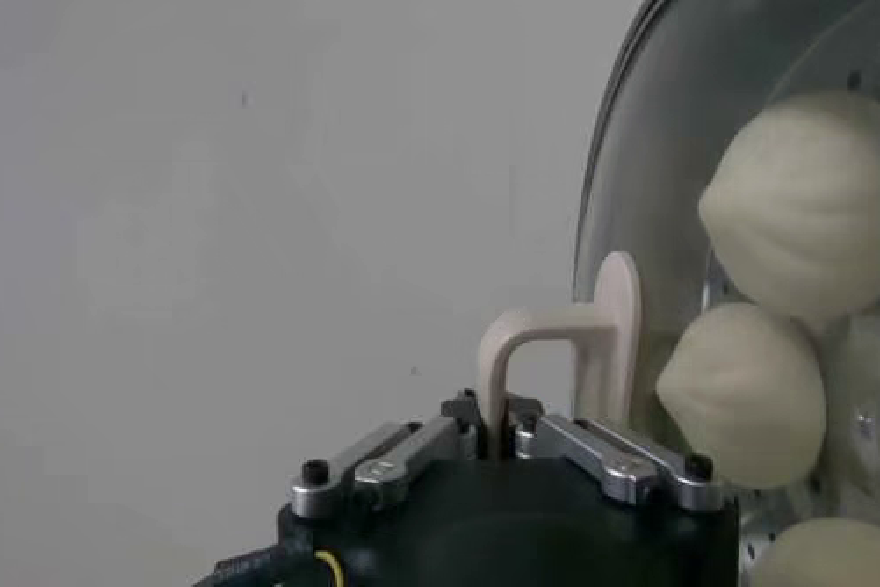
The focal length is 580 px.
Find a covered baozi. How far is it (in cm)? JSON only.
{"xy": [810, 204], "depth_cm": 17.3}
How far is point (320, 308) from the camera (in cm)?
48.4
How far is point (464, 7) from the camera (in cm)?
45.6
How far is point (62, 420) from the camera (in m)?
0.496
